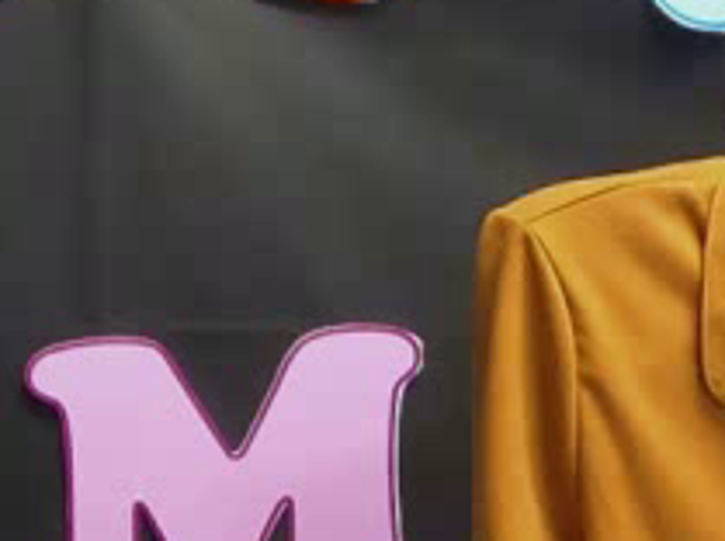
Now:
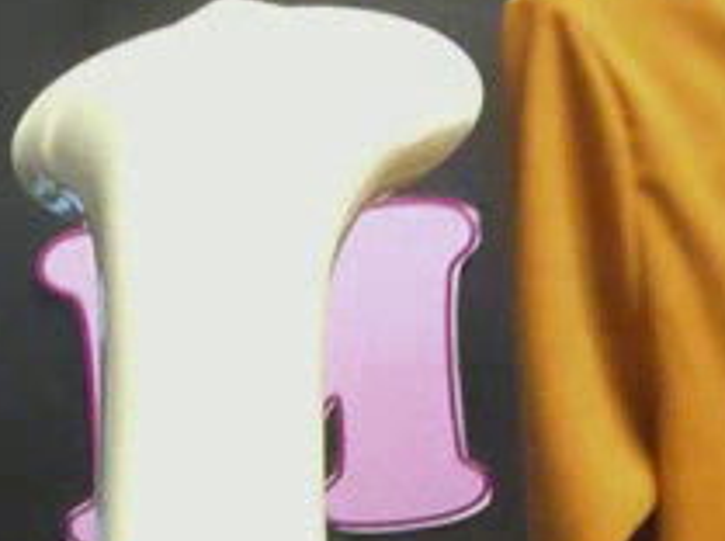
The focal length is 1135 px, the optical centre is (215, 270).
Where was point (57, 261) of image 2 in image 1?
[44, 371]
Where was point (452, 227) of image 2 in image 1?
[398, 351]
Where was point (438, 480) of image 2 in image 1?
out of view
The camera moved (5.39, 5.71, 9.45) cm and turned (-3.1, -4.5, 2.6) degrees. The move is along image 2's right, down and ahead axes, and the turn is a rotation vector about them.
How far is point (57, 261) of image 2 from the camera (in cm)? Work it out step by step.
In image 1: (44, 371)
Lens distortion: too large to triangulate
Depth by eye ~ 90.6 cm
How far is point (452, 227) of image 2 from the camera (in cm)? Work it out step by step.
In image 1: (398, 351)
Lens distortion: too large to triangulate
Depth by eye ~ 91.5 cm
